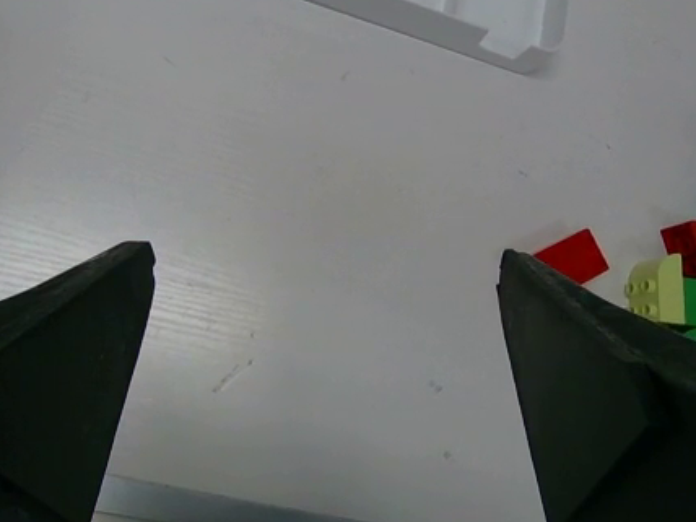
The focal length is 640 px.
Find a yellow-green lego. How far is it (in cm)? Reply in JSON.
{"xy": [652, 290], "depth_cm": 42.0}
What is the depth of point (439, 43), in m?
0.456
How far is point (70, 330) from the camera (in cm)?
10.8
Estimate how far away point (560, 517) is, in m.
0.105
